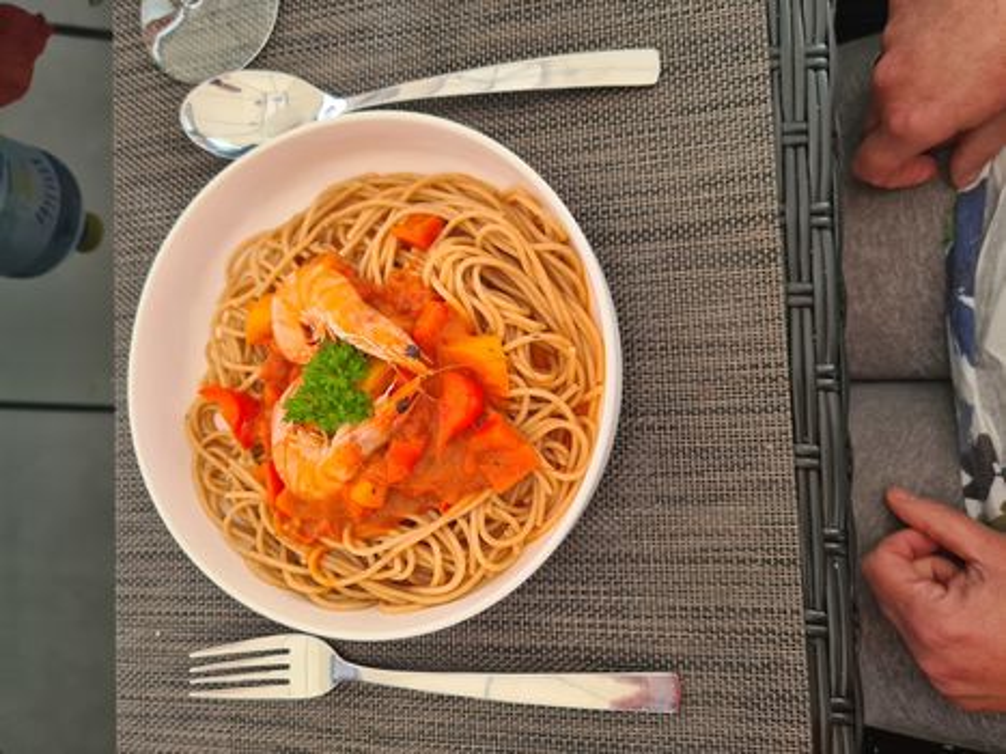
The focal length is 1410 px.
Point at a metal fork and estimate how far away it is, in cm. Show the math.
Location: (328, 668)
Edges: (190, 668), (677, 694)
Apparent size = sqrt((677 - 190)**2 + (694 - 668)**2) = 488 px
Physical size ~ 20.4 cm
Depth = focal length * physical size / apparent size = 1410 * 20.4 / 488 = 58.9 cm
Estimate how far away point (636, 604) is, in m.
0.566
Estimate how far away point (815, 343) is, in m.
0.564
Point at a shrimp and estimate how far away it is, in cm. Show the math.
Location: (334, 317)
Edges: (276, 291), (427, 367)
Apparent size = sqrt((427 - 276)**2 + (367 - 291)**2) = 169 px
Physical size ~ 6.8 cm
Depth = focal length * physical size / apparent size = 1410 * 6.8 / 169 = 56.7 cm
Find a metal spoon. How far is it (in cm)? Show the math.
Location: (298, 102)
Edges: (182, 119), (655, 63)
Apparent size = sqrt((655 - 182)**2 + (119 - 63)**2) = 476 px
Physical size ~ 20.7 cm
Depth = focal length * physical size / apparent size = 1410 * 20.7 / 476 = 61.3 cm
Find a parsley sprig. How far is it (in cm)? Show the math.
Location: (330, 391)
Edges: (313, 425), (352, 347)
Apparent size = sqrt((352 - 313)**2 + (425 - 347)**2) = 87 px
Physical size ~ 3.4 cm
Depth = focal length * physical size / apparent size = 1410 * 3.4 / 87 = 55.1 cm
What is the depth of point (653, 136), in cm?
57.0
